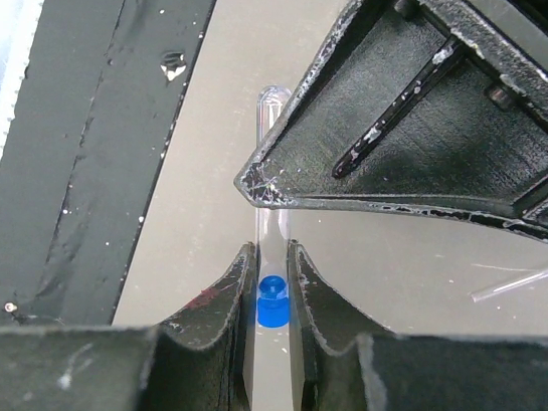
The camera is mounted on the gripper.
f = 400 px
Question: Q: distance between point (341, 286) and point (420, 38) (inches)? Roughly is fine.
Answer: 10

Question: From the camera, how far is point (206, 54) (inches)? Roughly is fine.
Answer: 12

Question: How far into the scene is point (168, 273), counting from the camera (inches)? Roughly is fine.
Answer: 13

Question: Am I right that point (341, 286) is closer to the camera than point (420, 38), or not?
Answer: no

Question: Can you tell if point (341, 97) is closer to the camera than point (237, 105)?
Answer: yes

